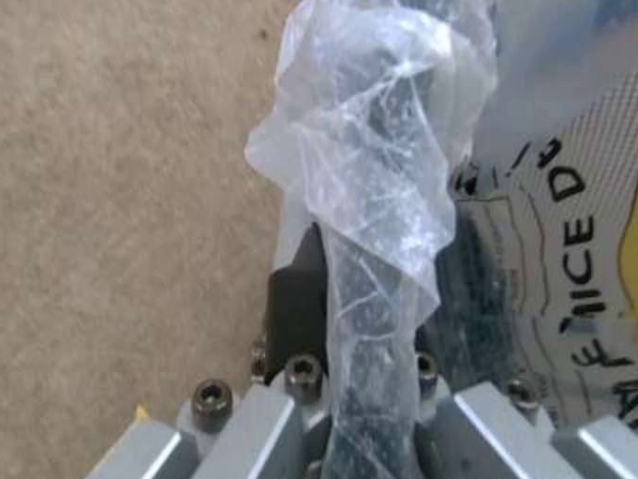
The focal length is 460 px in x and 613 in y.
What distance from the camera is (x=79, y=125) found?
0.342m

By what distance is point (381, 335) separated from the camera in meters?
0.098

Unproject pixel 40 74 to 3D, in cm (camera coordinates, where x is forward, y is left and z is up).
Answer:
(34.4, 21.7, 9.7)

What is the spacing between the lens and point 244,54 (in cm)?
38.8

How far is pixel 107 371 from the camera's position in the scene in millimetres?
307

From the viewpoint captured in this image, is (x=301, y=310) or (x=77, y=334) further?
(x=77, y=334)

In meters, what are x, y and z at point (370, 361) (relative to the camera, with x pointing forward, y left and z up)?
(0.098, -0.011, -0.019)

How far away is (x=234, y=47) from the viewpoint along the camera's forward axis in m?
0.388

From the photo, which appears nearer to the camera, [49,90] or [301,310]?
[301,310]

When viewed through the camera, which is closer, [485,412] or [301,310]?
[485,412]

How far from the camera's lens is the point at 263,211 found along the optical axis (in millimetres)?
360

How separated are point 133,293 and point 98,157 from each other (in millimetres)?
85

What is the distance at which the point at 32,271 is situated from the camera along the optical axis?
0.310m

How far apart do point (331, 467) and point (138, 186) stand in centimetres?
28.9

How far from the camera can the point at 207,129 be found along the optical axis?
1.197 feet

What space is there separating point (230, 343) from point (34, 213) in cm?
16.0
